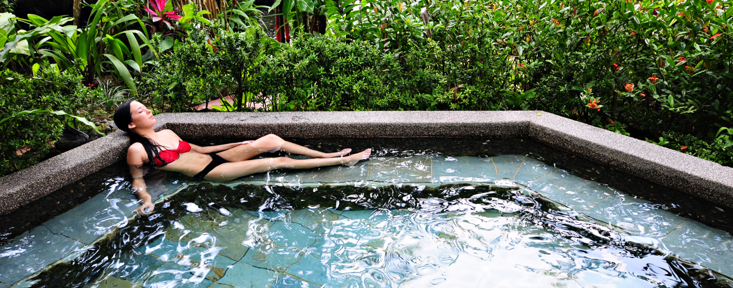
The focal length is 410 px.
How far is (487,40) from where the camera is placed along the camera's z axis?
421 cm

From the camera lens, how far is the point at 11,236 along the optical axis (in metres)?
2.65

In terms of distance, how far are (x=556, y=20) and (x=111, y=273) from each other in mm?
4417

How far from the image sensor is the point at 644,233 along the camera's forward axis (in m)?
2.64

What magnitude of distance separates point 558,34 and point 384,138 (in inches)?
81.1

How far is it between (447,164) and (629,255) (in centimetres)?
154

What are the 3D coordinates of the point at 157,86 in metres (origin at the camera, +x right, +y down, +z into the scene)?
(-2.30, -0.63, 4.50)

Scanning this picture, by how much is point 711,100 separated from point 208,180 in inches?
168

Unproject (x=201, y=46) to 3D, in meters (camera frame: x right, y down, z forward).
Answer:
(-1.75, -1.04, 4.35)

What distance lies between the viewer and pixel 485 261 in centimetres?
247

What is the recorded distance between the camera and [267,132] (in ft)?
13.5

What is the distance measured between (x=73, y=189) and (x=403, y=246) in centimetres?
261

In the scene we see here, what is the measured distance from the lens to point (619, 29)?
3.92 metres

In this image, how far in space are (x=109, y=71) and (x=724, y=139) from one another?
7.16 meters

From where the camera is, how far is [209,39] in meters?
5.08

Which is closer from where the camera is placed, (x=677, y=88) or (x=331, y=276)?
(x=331, y=276)

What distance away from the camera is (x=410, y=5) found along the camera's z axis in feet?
14.9

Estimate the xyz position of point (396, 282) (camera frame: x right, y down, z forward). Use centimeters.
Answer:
(17, 78, 230)

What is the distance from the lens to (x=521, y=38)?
4.38 metres

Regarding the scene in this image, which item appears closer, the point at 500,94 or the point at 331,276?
the point at 331,276

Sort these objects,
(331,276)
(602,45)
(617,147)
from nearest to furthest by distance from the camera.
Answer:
(331,276), (617,147), (602,45)

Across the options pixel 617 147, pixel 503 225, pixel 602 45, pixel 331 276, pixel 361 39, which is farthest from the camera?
pixel 361 39

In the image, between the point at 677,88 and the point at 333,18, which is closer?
the point at 677,88
